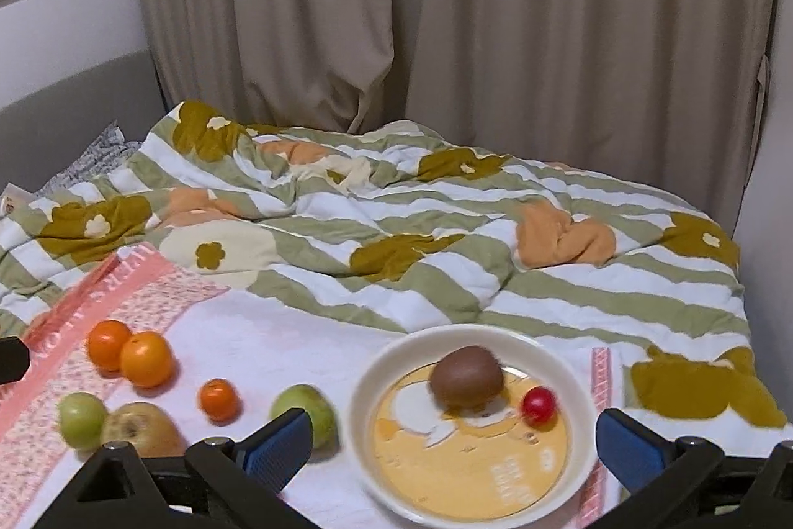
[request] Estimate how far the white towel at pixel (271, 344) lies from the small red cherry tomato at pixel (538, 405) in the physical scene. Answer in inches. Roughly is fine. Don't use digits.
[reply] eleven inches
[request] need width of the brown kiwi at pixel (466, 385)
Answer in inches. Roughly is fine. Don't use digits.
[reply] two inches
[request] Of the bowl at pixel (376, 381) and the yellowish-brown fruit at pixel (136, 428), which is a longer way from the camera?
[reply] the bowl
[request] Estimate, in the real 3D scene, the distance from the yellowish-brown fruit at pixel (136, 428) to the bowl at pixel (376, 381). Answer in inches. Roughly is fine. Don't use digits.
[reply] eight inches
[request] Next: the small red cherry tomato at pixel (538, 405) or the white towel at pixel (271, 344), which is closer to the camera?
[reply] the small red cherry tomato
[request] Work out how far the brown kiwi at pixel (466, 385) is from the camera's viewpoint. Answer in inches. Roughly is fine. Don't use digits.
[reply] fifteen inches
